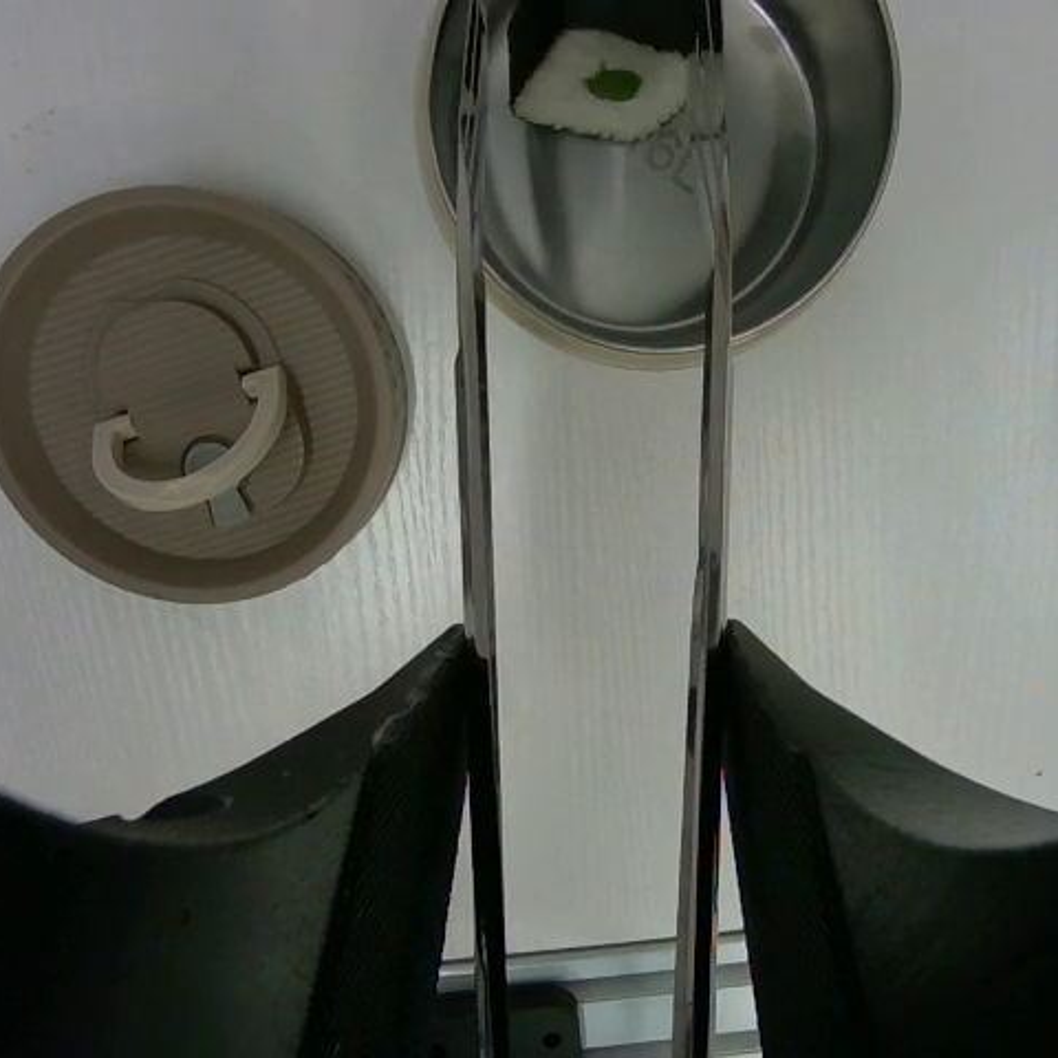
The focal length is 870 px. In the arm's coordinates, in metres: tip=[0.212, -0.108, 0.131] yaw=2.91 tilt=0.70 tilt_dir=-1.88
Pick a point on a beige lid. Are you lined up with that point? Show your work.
Beige lid: pixel (192, 395)
Going straight down, the gripper lands at: (568, 520)
Offset right in the image ≈ -0.105 m
Offset up in the image ≈ 0.040 m
Image right, in the arm's axes = (cos(yaw), sin(yaw)) = (cos(2.91), sin(2.91)) = (-0.973, 0.230)
Image up, in the arm's axes = (-sin(yaw), cos(yaw)) = (-0.230, -0.973)
Move = offset right × image right + offset up × image up = -0.105 × (-0.973, 0.230) + 0.040 × (-0.230, -0.973) = (0.093, -0.063) m
New position = tip + move = (0.212, -0.108) + (0.093, -0.063) = (0.305, -0.171) m
Distance to move = √(0.093² + (-0.063)²) = 0.112 m
Lined up (within 0.02 m)? 0.112 ≥ 0.02, so no
